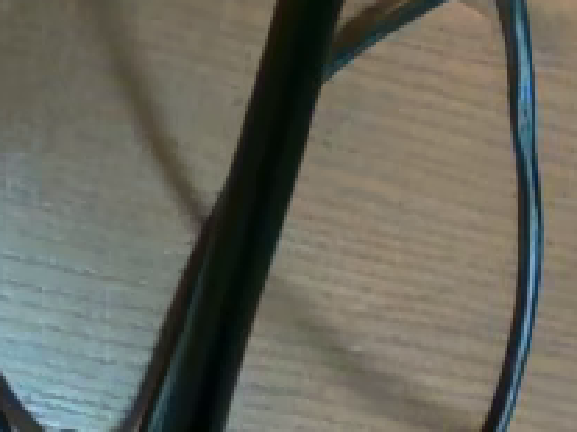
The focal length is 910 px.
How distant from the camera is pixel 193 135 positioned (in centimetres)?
20.8

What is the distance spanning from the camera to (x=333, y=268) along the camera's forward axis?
22.8 cm

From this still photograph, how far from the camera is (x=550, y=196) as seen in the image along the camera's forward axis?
245mm

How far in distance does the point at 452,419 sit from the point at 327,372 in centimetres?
3.9

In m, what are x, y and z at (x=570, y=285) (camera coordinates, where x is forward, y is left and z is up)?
(0.253, -0.072, -0.018)

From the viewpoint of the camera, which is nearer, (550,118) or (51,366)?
(51,366)

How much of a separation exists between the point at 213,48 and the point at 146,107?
2.0 centimetres

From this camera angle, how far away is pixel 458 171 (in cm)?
23.4

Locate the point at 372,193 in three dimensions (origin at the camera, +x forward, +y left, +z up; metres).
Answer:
(0.227, -0.019, 0.006)

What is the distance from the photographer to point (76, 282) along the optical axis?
205 mm

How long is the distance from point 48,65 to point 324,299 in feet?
0.290

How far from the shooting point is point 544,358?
0.255 meters

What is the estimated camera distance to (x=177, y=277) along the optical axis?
21.3 cm

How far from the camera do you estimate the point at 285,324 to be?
8.90 inches

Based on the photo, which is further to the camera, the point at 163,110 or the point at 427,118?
the point at 427,118

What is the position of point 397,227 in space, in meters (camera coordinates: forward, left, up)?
(0.231, -0.026, -0.002)

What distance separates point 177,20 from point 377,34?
0.049m

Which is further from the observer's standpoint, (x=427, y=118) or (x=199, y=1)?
(x=427, y=118)

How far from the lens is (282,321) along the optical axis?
0.741 feet

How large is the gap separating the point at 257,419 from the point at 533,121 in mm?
101

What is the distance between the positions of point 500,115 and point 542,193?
24mm
